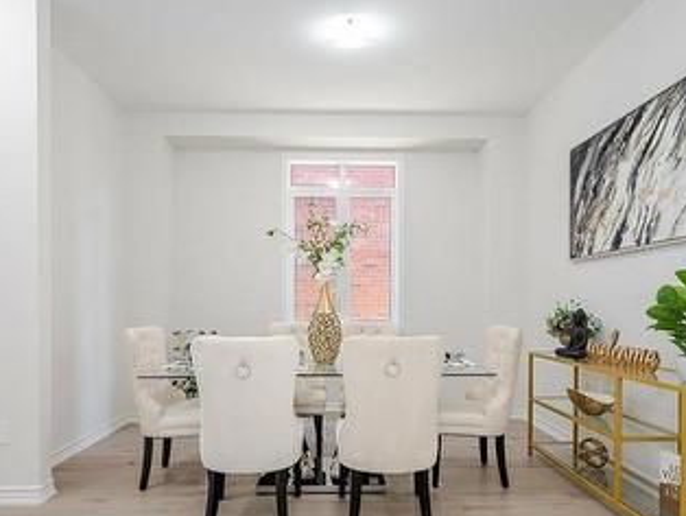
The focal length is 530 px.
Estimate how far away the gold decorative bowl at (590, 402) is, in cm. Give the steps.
Edges: (567, 394), (613, 405)
Actual size ~ 26.3 cm
Size in the image = sqrt((613 - 567)**2 + (405 - 394)**2) = 47 px
Distance from the camera = focal length * actual size / size in the image = 530 * 26.3 / 47 = 296.6 cm
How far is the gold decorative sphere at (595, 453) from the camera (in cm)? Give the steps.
Edges: (575, 453), (609, 453)
Actual size ~ 19.6 cm
Size in the image = 609 - 575 = 34 px
Distance from the camera = focal length * actual size / size in the image = 530 * 19.6 / 34 = 305.5 cm
